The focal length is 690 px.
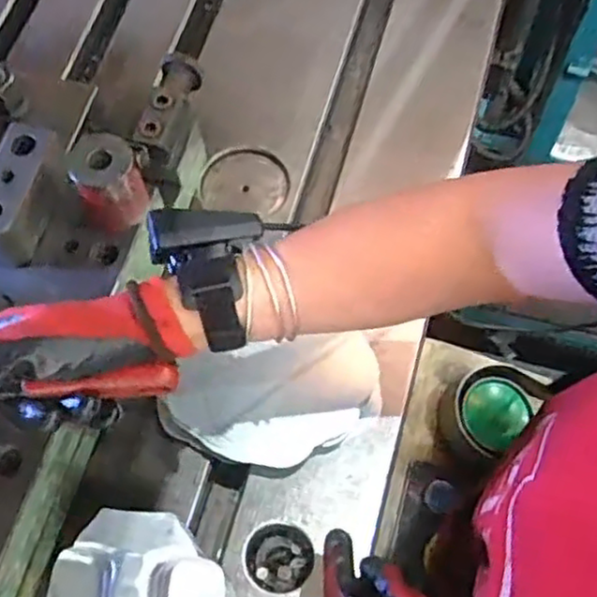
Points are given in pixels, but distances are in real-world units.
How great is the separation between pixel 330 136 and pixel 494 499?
1.667 feet

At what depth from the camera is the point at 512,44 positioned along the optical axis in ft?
2.749

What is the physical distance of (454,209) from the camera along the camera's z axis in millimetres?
385

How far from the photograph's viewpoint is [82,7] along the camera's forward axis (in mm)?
859

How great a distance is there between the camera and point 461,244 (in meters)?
0.389

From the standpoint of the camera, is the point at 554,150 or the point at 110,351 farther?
the point at 554,150

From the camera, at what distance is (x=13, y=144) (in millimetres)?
531

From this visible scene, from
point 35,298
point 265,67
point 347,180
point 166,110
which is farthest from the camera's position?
point 265,67

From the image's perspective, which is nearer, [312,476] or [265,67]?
[312,476]

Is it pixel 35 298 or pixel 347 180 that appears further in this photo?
pixel 347 180

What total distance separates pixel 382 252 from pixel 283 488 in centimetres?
23.9

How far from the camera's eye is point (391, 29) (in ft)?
2.624

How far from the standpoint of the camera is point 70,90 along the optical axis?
639 millimetres

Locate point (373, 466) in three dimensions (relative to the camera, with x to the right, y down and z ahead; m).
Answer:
(0.059, 0.135, 0.546)

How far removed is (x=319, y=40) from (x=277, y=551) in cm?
53.7

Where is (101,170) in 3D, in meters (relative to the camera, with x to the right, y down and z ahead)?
(-0.144, -0.092, 0.508)

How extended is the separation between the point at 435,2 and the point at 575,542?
0.665 metres

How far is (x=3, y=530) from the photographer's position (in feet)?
1.481

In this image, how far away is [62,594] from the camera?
0.410 m

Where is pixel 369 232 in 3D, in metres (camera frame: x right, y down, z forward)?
(0.038, -0.035, 0.389)

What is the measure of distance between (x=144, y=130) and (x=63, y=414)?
28.5 centimetres

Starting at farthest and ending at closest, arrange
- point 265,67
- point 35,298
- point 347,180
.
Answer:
1. point 265,67
2. point 347,180
3. point 35,298

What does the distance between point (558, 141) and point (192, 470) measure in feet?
2.571
